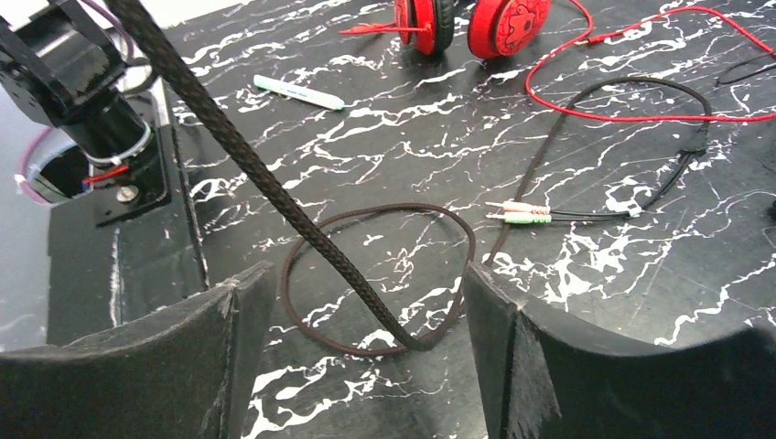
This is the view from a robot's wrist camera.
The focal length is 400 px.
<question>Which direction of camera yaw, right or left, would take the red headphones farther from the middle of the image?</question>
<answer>left</answer>
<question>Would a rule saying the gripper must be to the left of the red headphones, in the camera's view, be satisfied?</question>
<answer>yes</answer>
